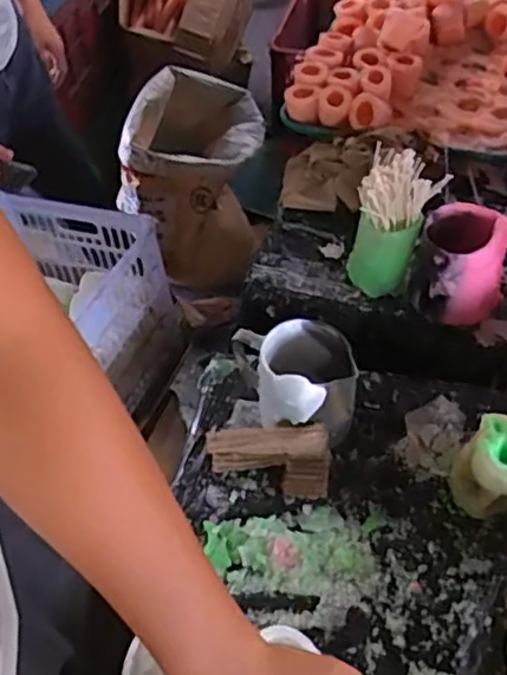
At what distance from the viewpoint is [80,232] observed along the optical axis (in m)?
1.044

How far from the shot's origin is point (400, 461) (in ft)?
2.203

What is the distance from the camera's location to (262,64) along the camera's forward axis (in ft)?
6.918

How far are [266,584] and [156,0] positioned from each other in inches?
60.59

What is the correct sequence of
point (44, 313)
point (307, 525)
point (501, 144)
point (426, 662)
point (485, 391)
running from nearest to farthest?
point (44, 313) → point (426, 662) → point (307, 525) → point (485, 391) → point (501, 144)

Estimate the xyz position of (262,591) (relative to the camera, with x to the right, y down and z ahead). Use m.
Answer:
(0.008, 0.223, 0.604)

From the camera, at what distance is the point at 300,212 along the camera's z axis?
88.3cm

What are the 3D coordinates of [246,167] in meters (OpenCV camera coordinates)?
(-0.016, -0.414, 1.724)

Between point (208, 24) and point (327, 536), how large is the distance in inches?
52.13

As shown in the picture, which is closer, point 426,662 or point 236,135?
point 426,662

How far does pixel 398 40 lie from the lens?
1070mm

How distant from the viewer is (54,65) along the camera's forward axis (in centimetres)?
122.2

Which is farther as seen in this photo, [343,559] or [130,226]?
[130,226]

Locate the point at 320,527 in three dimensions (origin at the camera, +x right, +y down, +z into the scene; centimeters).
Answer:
(6.2, 17.4, 63.0)

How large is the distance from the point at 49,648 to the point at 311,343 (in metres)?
0.342

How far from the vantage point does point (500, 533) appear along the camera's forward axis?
2.073 feet

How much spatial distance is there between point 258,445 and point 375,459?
0.392ft

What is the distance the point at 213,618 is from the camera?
1.309ft

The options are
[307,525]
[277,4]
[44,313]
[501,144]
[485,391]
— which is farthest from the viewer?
[277,4]

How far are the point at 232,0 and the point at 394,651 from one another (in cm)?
150.7

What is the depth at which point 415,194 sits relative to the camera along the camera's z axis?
28.40 inches

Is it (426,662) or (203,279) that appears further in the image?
(203,279)

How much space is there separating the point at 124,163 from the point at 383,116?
2.018 ft
